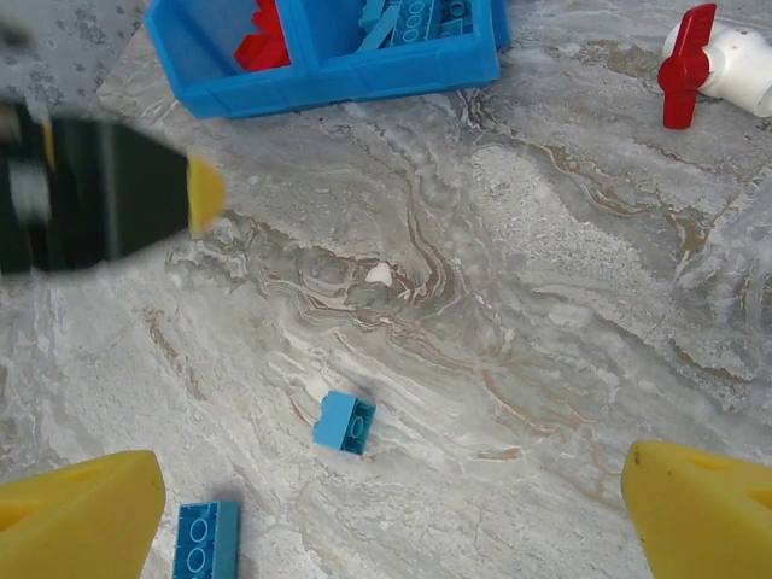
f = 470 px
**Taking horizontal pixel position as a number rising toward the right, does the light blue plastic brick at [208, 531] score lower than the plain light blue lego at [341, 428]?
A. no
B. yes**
B.

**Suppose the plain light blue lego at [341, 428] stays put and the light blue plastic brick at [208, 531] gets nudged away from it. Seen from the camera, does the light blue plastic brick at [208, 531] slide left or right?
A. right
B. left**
B.

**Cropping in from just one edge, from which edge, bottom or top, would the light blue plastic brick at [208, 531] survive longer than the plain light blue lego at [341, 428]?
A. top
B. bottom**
A.

